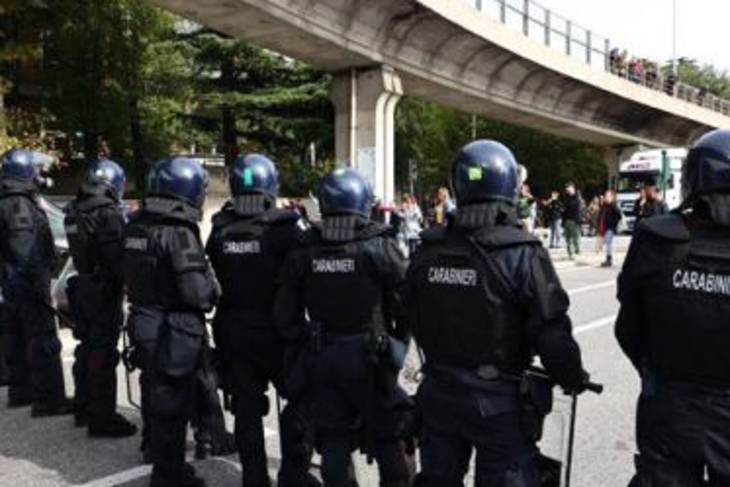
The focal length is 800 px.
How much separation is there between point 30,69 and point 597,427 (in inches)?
1065

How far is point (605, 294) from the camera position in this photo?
1288 cm

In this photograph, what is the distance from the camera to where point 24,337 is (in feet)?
21.4

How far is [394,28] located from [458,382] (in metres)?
19.1

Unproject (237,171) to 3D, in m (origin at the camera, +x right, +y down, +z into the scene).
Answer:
(-0.70, -0.40, 4.59)

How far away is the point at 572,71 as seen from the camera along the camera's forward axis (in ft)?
94.5

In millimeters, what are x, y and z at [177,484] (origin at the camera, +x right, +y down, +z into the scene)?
(-1029, 1334, 4473)

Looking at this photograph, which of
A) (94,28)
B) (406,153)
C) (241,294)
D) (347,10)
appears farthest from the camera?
(406,153)

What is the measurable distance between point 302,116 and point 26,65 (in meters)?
10.6

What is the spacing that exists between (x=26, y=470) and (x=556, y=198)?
64.6 ft

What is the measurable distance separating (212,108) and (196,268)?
98.3 feet

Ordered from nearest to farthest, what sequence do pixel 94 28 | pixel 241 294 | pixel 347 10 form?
pixel 241 294 < pixel 347 10 < pixel 94 28

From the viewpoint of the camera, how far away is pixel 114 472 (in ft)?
16.2

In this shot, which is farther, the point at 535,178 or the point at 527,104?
the point at 535,178

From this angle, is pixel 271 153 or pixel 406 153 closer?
pixel 271 153

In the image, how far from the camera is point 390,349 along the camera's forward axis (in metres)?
3.88

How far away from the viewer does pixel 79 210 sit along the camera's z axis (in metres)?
6.00

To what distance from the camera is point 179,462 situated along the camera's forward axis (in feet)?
14.7

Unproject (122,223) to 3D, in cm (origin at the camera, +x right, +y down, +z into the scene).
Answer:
(-171, -13, 585)

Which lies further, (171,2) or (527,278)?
(171,2)

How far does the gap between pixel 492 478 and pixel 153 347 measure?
8.18 ft

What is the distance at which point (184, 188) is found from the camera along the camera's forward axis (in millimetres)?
4860

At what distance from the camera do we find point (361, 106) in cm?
2210
